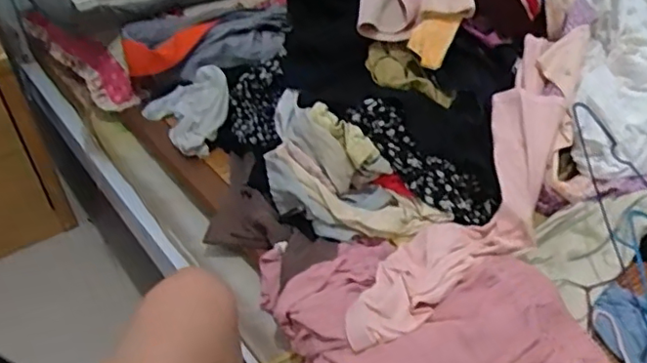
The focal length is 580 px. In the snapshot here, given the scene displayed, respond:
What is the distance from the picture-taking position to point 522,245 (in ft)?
2.522

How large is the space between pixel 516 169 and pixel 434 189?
0.114 metres

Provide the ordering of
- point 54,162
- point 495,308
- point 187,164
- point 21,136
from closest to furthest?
1. point 495,308
2. point 187,164
3. point 21,136
4. point 54,162

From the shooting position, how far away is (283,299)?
71.1cm

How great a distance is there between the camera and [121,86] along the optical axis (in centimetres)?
110.7

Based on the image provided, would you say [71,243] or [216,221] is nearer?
[216,221]

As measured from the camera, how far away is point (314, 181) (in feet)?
2.583

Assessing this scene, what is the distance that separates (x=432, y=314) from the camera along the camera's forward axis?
2.219 feet

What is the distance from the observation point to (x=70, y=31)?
1.150 m

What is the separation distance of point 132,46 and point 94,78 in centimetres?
14.8

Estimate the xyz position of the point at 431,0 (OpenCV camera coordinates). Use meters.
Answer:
(0.157, -0.264, 0.851)

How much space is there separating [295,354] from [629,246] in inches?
17.74

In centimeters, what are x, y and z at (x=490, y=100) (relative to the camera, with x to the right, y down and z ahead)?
(23.8, -11.7, 83.5)

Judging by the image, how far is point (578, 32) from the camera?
2.921 ft

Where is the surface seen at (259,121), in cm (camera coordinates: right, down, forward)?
(-10.5, -9.8, 95.6)

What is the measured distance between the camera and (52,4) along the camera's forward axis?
1133 millimetres

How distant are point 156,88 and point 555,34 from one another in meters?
0.726

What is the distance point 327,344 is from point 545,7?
0.602 meters

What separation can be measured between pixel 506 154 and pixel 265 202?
34.6 centimetres

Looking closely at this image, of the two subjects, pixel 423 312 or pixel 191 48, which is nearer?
pixel 423 312

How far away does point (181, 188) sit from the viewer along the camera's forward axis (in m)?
1.005

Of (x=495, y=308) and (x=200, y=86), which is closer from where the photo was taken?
(x=495, y=308)

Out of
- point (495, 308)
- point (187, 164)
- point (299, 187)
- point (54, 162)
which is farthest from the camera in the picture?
point (54, 162)
